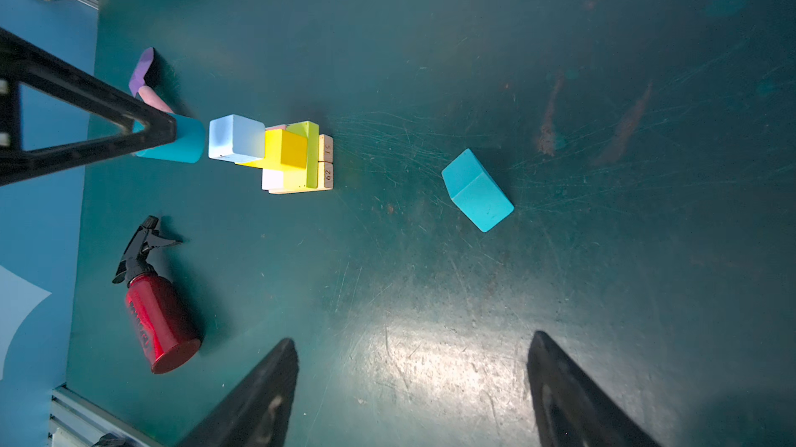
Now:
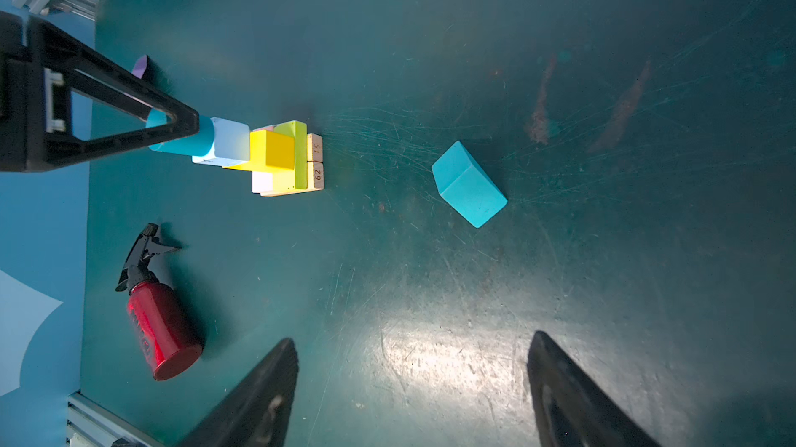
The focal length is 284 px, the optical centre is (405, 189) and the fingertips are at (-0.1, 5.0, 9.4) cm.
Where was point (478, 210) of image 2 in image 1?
[486, 215]
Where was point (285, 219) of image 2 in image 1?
[293, 218]
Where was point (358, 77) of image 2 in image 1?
[371, 82]
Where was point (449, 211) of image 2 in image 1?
[457, 215]
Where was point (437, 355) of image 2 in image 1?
[441, 354]
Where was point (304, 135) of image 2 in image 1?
[316, 135]
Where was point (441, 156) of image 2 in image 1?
[451, 162]
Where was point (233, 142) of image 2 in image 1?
[249, 139]
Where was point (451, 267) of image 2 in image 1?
[457, 269]
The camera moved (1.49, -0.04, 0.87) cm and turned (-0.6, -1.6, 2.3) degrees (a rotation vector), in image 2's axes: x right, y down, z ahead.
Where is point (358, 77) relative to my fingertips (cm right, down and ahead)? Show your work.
Same point in image 1: (371, 82)
Lens distortion: small
Without the rotation = (371, 82) rotated by (0.6, 1.6, -2.3) degrees = (375, 80)
Parallax in x = 375 − 358 = 17 px
Pixels from centre = 375 − 405 = -30 px
Depth = (focal length × move right − pixels from centre × move ahead) ÷ parallax = (284 × 1.49 − (-30) × 0.87) ÷ 17 = (423.16 − (-26.1)) ÷ 17 = 449.26 ÷ 17 = 26.4 cm
Right of the camera ≈ -4.4 cm
Down from the camera ≈ -9.7 cm
Offset = (right, down, depth) − fingertips = (-4.4, -9.7, 26.4) − (-0.1, 5.0, 9.4) = (-4.3, -14.7, 17.0) cm
Between the fingers? no
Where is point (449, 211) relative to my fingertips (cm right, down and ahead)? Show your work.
Same point in image 1: (457, 215)
Lens distortion: small
Without the rotation = (457, 215) rotated by (0.6, 1.6, -2.3) degrees = (466, 210)
Parallax in x = 466 − 449 = 17 px
Pixels from centre = 466 − 405 = 61 px
Depth = (focal length × move right − pixels from centre × move ahead) ÷ parallax = (284 × 1.49 − 61 × 0.87) ÷ 17 = (423.16 − 53.07) ÷ 17 = 370.09 ÷ 17 = 21.8 cm
Right of the camera = (x − centre x) × depth ÷ focal length = (449 − 405) × 21.8 ÷ 284 = 3.4 cm
Down from the camera = (y − centre y) × depth ÷ focal length = (211 − 189) × 21.8 ÷ 284 = 1.7 cm
Offset = (right, down, depth) − fingertips = (3.4, 1.7, 21.8) − (-0.1, 5.0, 9.4) = (3.5, -3.3, 12.4) cm
Between the fingers? no
